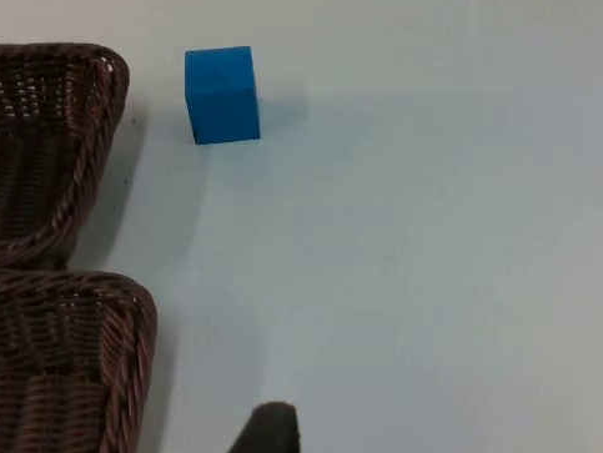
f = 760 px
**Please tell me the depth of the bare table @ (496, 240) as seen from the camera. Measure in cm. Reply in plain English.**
That's 49.6 cm.

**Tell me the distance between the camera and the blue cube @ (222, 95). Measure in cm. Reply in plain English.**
I'd say 54.4 cm.

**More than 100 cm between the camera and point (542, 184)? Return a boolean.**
false

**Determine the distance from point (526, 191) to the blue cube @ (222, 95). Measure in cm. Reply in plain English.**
approx 22.3 cm

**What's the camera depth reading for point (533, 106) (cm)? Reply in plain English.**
That's 58.3 cm.

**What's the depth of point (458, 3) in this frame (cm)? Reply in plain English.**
It's 68.2 cm away.

